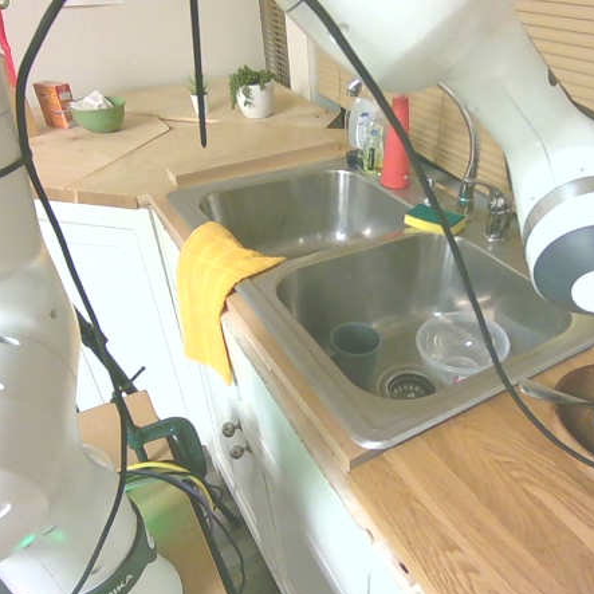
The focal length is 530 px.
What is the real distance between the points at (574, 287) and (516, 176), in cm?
12.1
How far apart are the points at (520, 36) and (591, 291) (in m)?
0.179
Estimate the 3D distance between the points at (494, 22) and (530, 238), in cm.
16.3
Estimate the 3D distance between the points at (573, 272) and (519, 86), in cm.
14.3
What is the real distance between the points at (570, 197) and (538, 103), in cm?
8.3
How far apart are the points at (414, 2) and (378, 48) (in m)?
0.027
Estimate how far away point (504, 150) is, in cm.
43.8
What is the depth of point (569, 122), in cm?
41.0
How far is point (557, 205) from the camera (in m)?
0.371
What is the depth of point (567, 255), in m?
0.355
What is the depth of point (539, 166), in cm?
41.1
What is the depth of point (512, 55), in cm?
36.2
